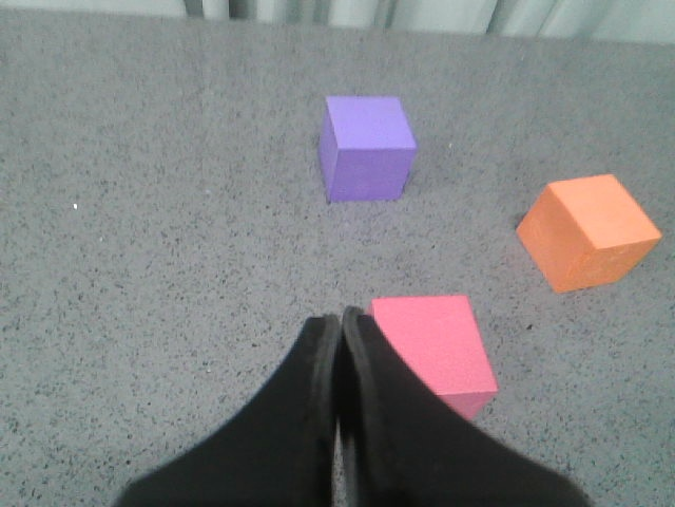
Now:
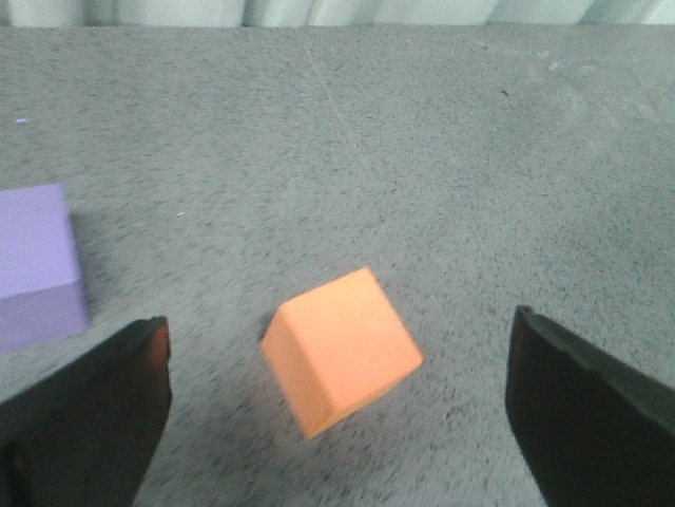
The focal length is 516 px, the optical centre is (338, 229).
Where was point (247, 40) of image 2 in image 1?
[491, 43]
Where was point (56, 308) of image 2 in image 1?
[395, 168]
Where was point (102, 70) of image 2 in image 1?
[394, 54]
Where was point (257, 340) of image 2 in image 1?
[513, 228]
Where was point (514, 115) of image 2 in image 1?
out of view
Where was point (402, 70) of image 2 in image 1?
[621, 71]
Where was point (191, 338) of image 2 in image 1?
[465, 217]
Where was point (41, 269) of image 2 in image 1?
[397, 136]
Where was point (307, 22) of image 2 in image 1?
[538, 33]
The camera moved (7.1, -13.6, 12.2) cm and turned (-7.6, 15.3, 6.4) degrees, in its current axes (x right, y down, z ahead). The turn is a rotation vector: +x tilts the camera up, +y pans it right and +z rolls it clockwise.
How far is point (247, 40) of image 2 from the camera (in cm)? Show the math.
Same point in image 1: (491, 43)
Lens distortion: small
Without the rotation = (491, 43) rotated by (7.6, -15.3, -6.4) degrees = (328, -39)
Parallax in x = 328 - 247 = 81 px
Pixels from centre = 328 - 338 = -10 px
Depth = (focal length × move right - pixels from centre × move ahead) / parallax = (516 × 7.1 - (-10) × 12.2) / 81 = (3663.6 - (-122)) / 81 = 3785.6 / 81 = 46.7 cm
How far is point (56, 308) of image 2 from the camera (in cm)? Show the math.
Same point in image 1: (395, 168)
Lens distortion: small
Without the rotation = (395, 168) rotated by (7.6, -15.3, -6.4) degrees = (245, 98)
Parallax in y = 98 - 308 = -210 px
Pixels from centre = 98 - 229 = -131 px
Depth = (focal length × move down - pixels from centre × move ahead) / parallax = (516 × (-13.6) - (-131) × 12.2) / (-210) = (-7017.6 - (-1598.2)) / (-210) = -5419.4 / (-210) = 25.8 cm
